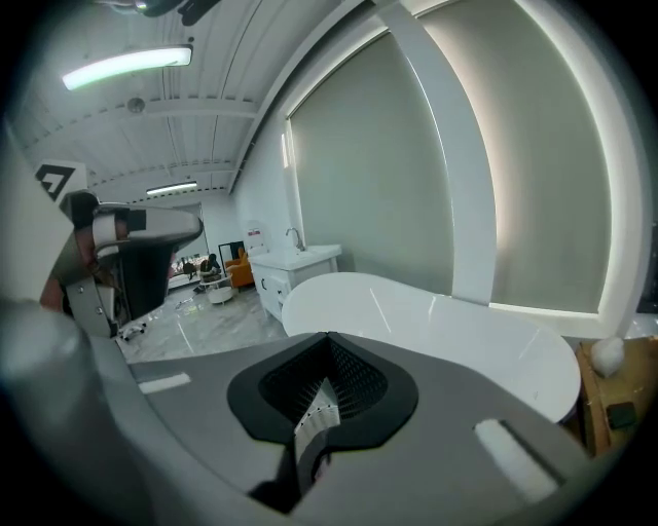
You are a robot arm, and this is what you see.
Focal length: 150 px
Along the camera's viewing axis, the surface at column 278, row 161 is 175 cm out.
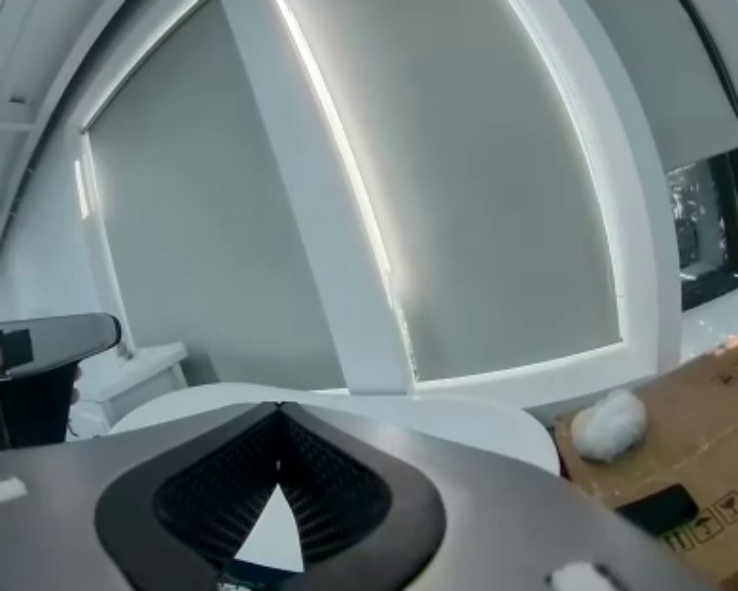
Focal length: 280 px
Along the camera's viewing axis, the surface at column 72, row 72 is 81 cm out.
